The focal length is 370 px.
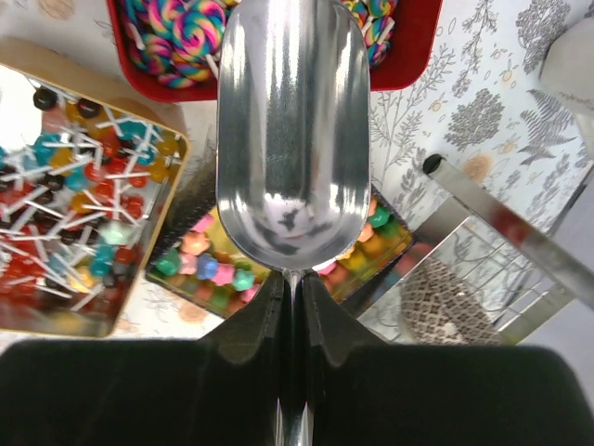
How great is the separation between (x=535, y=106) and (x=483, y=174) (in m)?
0.079

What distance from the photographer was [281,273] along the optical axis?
0.128 meters

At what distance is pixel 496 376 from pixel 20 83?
0.285m

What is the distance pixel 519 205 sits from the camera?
436mm

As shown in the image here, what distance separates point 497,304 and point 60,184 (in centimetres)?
57.3

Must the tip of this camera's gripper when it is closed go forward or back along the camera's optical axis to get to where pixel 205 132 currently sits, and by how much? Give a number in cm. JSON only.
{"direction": "forward", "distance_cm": 12.4}

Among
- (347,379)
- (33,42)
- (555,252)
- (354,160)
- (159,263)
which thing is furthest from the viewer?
(159,263)

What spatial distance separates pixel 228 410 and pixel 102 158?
0.248 m

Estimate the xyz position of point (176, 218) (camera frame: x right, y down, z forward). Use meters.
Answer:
(-0.089, -0.006, 0.269)

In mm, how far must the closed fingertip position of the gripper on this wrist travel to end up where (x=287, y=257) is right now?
22

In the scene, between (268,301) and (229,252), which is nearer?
(268,301)

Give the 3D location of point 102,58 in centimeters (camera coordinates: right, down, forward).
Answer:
(-12.2, -10.6, 22.6)

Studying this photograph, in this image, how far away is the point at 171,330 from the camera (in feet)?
1.253

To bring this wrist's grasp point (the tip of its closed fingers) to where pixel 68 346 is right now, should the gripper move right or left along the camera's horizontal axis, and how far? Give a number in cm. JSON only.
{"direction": "left", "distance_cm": 2.0}

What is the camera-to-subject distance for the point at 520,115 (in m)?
0.357

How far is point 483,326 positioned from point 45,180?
1.364 feet

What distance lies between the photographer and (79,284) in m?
0.295

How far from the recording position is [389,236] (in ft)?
1.190

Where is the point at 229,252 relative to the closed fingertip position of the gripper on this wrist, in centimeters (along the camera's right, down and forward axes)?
(-6.1, 0.4, 19.0)

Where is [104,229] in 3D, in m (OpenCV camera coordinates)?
(-0.149, 0.001, 0.279)

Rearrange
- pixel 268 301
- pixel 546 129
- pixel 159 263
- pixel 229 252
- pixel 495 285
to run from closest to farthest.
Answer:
pixel 268 301 < pixel 159 263 < pixel 229 252 < pixel 546 129 < pixel 495 285

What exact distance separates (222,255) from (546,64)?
0.340 m

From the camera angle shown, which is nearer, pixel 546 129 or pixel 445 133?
pixel 445 133

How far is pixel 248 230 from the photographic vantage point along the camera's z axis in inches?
5.07

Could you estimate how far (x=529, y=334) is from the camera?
478 millimetres

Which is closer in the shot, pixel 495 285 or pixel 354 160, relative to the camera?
pixel 354 160

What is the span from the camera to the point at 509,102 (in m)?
0.343
